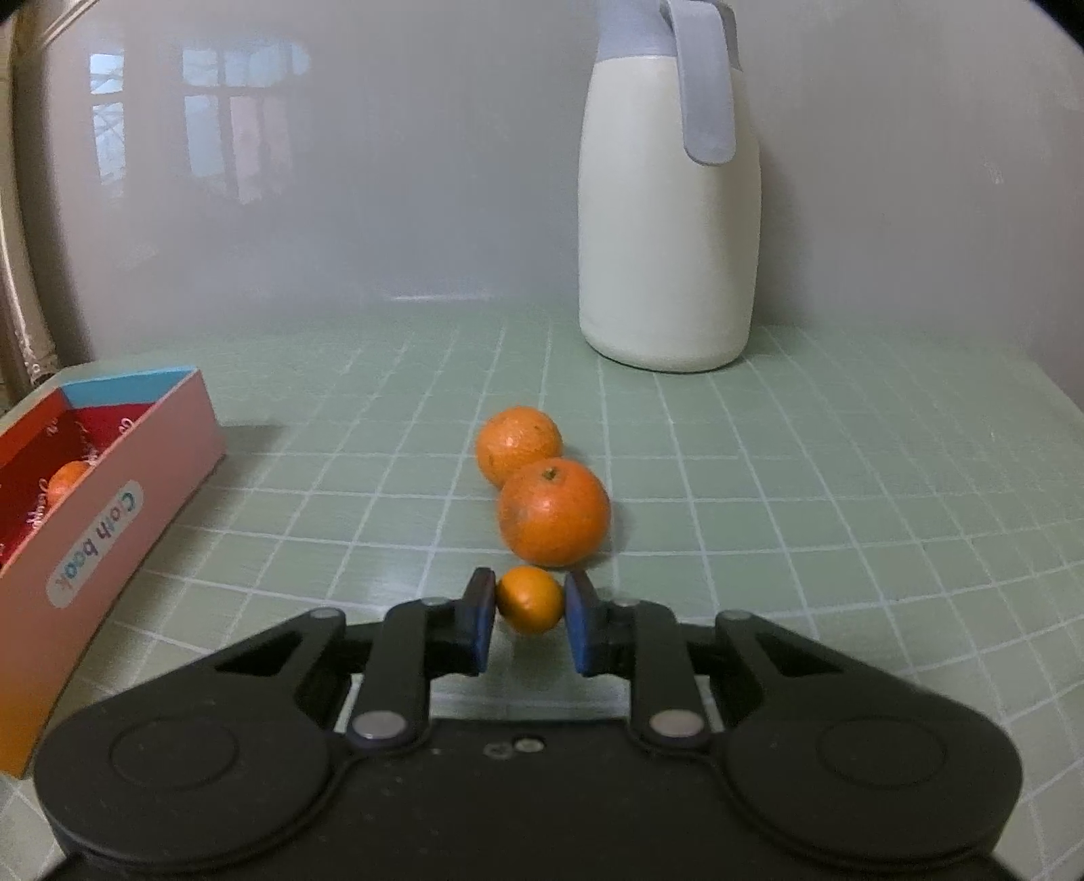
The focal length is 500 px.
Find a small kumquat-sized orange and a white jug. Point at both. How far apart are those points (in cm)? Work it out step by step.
Small kumquat-sized orange: at (530, 607), depth ≈ 12.6 cm
White jug: at (668, 224), depth ≈ 26.7 cm
Difference in the image plane ≈ 19.5 cm
Depth difference = 26.7 - 12.6 = 14.1 cm
Total distance = √(difference in the image plane² + depth difference²) = √(19.5² + 14.1²) = 24.1 cm
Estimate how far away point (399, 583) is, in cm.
18.7
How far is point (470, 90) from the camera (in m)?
0.33
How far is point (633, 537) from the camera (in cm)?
20.3
